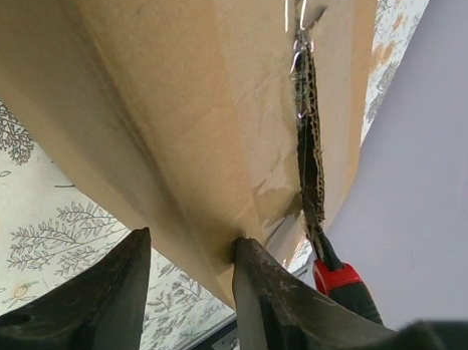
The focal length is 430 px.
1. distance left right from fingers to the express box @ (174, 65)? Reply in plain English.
Measured sideways from the fingers, the position of the express box @ (174, 65) is 0.003 meters left.
